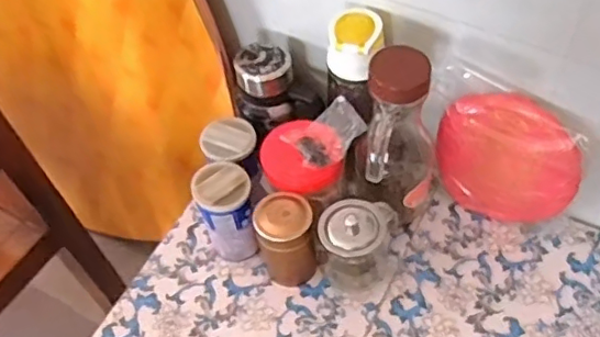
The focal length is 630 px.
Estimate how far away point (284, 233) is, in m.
0.716
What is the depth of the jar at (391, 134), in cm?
73.4
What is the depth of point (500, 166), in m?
0.754
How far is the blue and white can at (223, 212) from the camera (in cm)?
75.7
